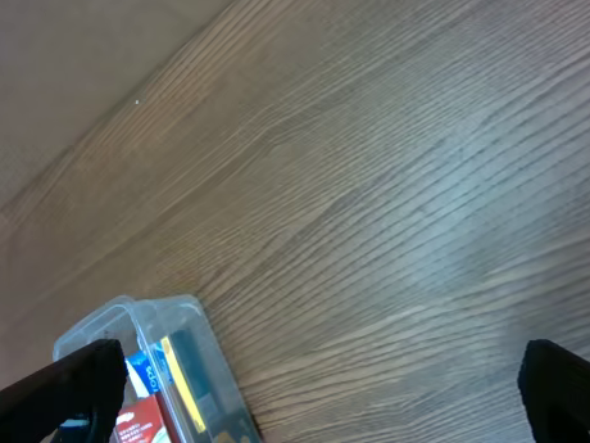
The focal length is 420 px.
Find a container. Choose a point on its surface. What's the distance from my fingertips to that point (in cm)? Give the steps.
Where the fingertips would meet: pixel (316, 363), depth ≈ 9.5 cm
Container: pixel (159, 326), depth ≈ 41.9 cm
Forward = object depth − fingertip depth = 41.9 − 9.5 = 32.4 cm
Right of the fingertips ≈ -15.9 cm
Down from the fingertips ≈ 8.3 cm
Straight-line distance = √(forward² + right² + down²) = √(32.4² + (-15.9)² + 8.3²) = 37.0 cm
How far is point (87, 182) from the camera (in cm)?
55.6
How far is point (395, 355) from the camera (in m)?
0.378
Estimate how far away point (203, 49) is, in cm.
47.5
